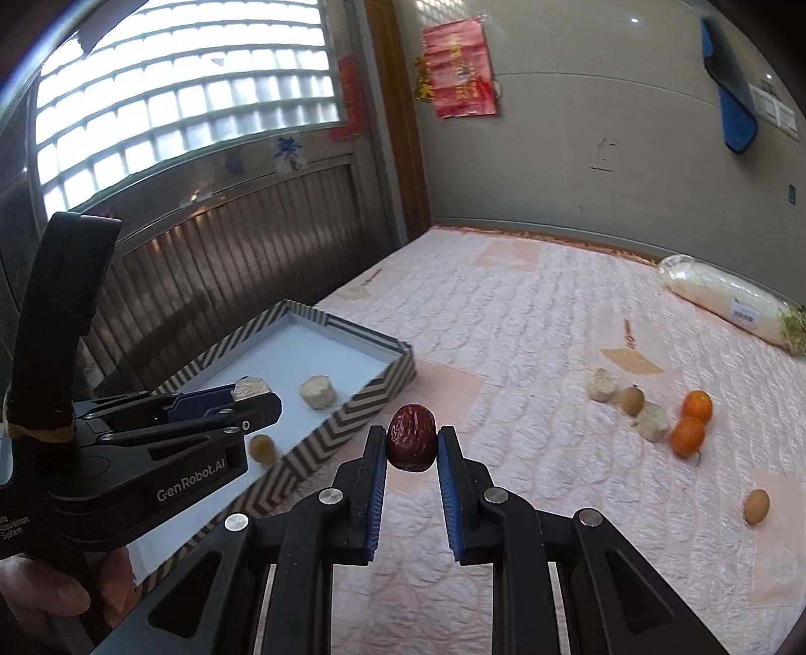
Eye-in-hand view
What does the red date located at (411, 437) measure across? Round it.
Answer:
That'd be about 2 centimeters.
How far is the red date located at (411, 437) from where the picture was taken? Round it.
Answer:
About 11 centimeters.
